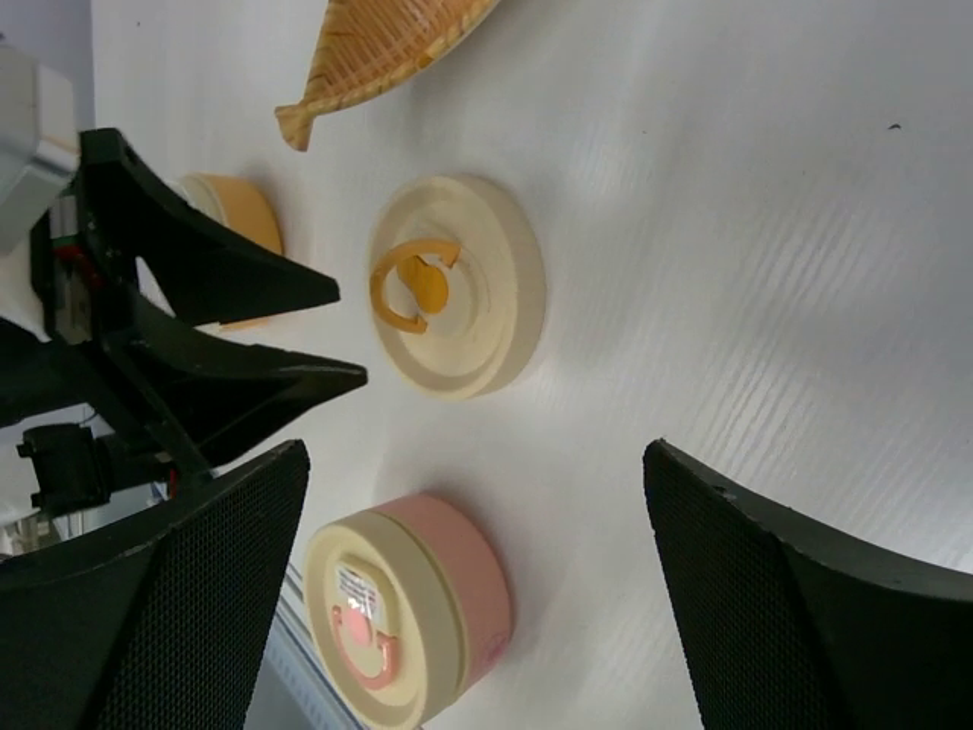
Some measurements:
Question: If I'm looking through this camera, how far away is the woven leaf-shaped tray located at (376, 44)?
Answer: 300 millimeters

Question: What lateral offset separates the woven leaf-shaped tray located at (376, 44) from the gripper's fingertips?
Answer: left: 51 millimeters

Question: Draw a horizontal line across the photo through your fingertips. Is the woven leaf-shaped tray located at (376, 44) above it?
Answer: yes

